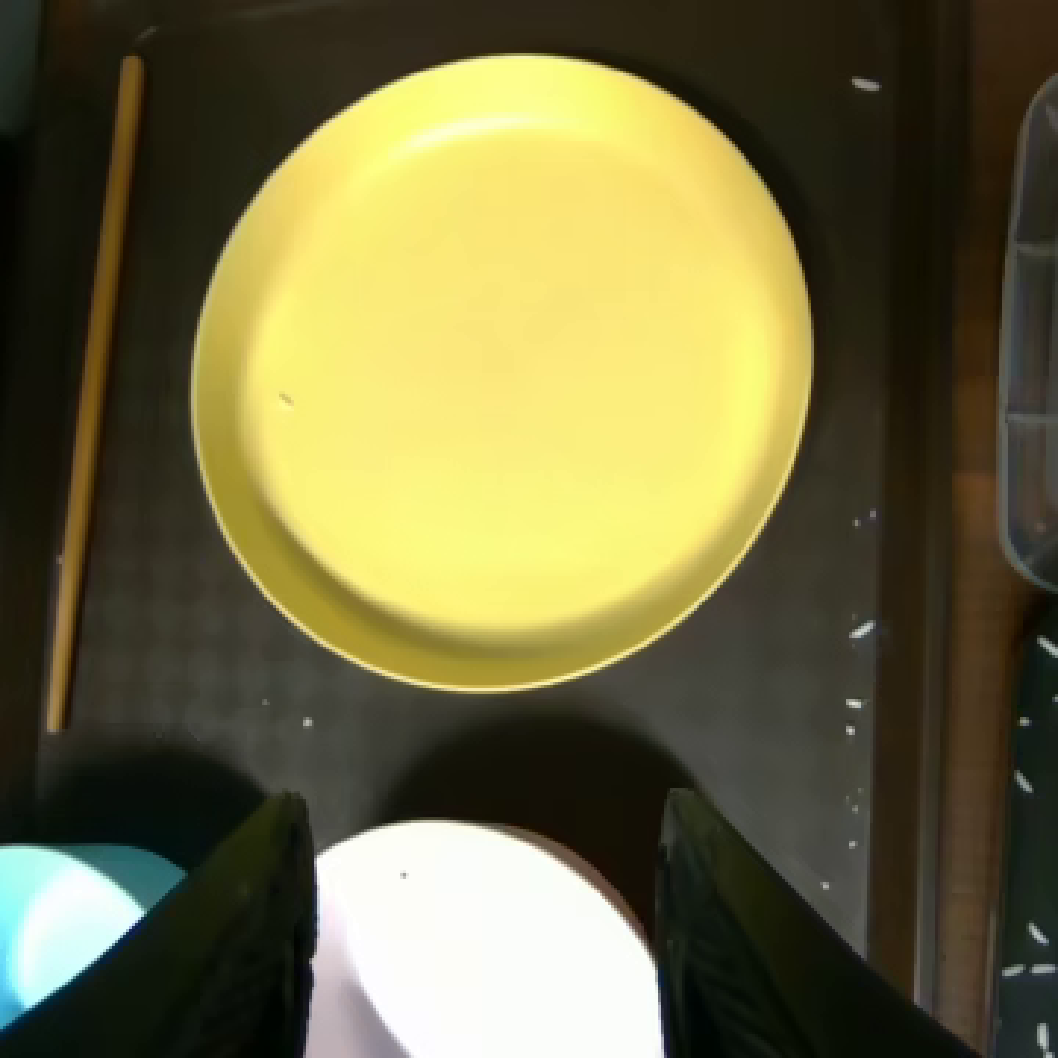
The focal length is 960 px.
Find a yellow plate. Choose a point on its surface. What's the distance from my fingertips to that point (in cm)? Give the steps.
Where the fingertips would meet: at (471, 875), depth ≈ 9.5 cm
Yellow plate: at (504, 348), depth ≈ 29.1 cm
Ahead = object depth - fingertip depth = 29.1 - 9.5 = 19.6 cm
Right of the fingertips ≈ 1.0 cm
Down from the fingertips ≈ -8.9 cm
Total distance = √(ahead² + right² + down²) = √(19.6² + 1.0² + (-8.9)²) = 21.5 cm
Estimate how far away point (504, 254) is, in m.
0.293
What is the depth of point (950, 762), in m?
0.248
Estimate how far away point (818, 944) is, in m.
0.064
